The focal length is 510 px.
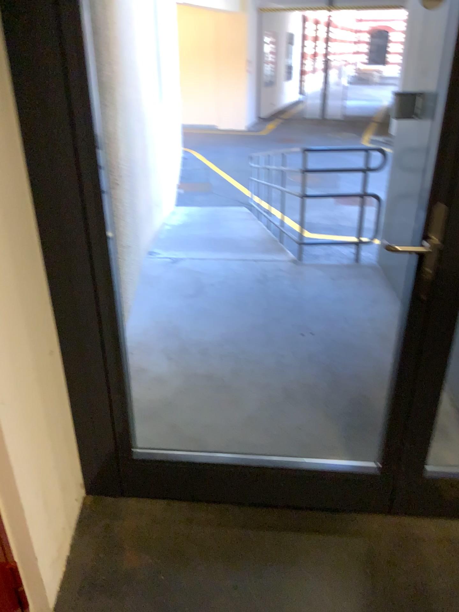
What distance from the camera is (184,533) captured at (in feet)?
5.85

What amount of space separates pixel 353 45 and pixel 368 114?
17.6 inches

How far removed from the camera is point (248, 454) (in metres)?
2.05

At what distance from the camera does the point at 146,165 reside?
2664 mm

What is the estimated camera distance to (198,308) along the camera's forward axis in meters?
3.32

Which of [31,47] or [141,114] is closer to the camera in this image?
[31,47]

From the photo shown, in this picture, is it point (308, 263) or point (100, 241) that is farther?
point (308, 263)

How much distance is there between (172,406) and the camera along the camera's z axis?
2416 mm

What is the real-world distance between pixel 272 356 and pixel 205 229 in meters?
1.38

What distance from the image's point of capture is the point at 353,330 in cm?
303

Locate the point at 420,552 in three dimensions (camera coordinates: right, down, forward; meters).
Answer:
(0.65, 0.85, 1.71)

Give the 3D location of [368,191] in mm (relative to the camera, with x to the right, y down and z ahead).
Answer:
(1020, -790, 3713)

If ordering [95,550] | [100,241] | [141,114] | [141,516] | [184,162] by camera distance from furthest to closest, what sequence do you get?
[184,162] → [141,114] → [141,516] → [95,550] → [100,241]

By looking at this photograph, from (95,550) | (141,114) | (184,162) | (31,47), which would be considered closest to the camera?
(31,47)

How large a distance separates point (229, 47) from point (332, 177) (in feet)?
3.95

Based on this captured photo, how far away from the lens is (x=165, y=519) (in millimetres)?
1840

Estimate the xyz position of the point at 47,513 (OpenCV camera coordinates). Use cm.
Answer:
(-56, 67, 159)

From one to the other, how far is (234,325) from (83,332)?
1.57 m

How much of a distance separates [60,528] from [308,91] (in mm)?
3000

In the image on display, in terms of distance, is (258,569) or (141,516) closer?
(258,569)

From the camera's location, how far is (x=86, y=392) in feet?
5.74

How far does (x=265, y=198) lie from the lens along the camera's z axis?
3.79 metres

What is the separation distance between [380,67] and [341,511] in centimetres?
279
